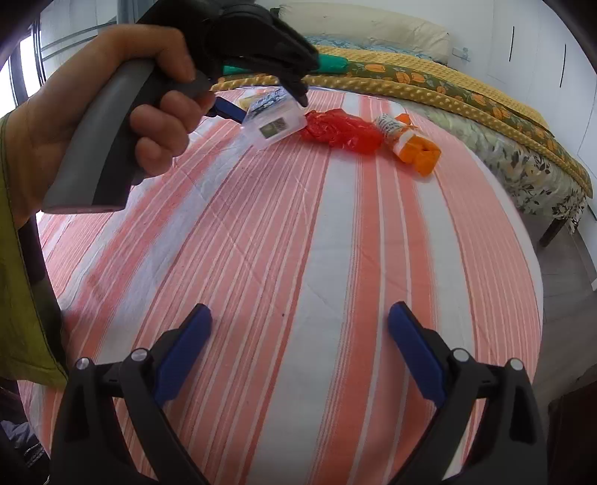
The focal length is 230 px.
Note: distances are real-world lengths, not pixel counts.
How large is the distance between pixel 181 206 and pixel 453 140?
1.200 feet

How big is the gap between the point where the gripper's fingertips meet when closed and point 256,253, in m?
0.043

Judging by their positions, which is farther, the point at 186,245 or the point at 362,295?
the point at 186,245

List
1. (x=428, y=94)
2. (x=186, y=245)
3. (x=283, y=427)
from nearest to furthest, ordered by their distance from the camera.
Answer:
1. (x=283, y=427)
2. (x=186, y=245)
3. (x=428, y=94)

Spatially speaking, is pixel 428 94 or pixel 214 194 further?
pixel 428 94

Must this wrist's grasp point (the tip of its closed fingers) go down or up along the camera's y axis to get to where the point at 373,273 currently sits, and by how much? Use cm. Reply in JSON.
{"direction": "up", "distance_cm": 2.1}

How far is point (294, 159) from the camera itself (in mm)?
204

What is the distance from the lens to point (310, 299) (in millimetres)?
120

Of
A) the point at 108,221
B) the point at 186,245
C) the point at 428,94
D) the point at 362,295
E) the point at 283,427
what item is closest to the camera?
the point at 283,427

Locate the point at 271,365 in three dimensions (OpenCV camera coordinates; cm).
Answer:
(-1.2, 5.6, 9.9)

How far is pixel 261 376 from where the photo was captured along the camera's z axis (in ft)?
0.311

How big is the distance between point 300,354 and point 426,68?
1082 millimetres

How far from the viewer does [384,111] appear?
302mm

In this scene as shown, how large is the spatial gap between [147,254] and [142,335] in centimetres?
6.1

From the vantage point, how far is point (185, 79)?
9.3 cm

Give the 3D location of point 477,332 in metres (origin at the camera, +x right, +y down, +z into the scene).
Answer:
(0.108, 0.052, 0.099)

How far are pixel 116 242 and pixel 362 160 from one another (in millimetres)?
234

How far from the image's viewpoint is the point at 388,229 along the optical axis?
14.9 cm

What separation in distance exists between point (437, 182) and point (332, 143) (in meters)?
0.113

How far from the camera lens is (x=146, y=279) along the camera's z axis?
127mm

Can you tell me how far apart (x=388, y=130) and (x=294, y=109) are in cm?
9.3

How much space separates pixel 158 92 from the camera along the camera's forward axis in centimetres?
8.4

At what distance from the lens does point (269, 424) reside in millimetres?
80

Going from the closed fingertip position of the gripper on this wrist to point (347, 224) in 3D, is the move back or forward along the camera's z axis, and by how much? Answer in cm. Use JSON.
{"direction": "forward", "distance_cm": 2.4}

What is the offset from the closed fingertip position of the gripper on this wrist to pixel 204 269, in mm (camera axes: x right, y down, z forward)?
(-58, -23, 3)

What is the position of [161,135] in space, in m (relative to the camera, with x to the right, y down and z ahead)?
(-0.068, -0.055, 0.089)

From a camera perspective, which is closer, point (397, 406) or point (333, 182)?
point (397, 406)
